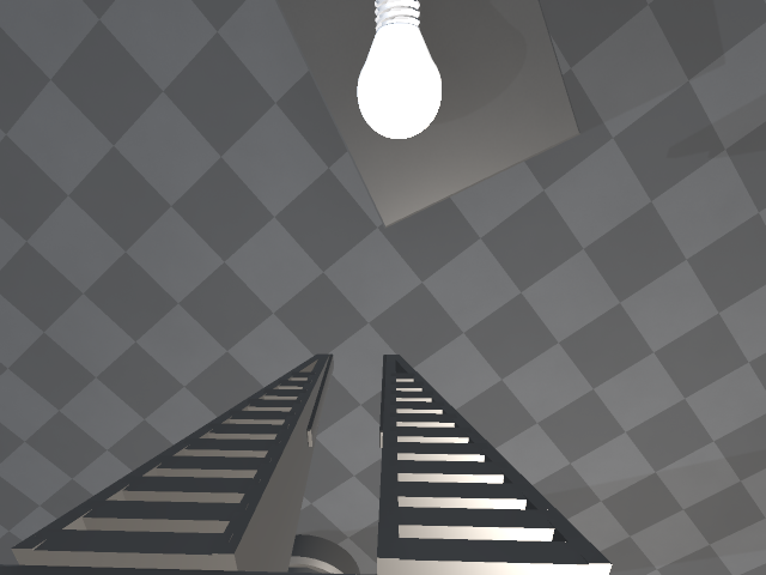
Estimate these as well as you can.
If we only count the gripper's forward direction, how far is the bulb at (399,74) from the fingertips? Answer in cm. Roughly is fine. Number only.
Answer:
3
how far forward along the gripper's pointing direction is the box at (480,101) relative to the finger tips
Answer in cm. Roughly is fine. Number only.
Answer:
5
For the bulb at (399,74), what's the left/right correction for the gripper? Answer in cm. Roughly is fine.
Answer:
right: 1
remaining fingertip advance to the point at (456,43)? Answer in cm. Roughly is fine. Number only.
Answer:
5
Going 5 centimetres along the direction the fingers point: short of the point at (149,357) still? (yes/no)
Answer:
yes
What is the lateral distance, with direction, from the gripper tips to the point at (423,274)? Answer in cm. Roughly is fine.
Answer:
right: 3
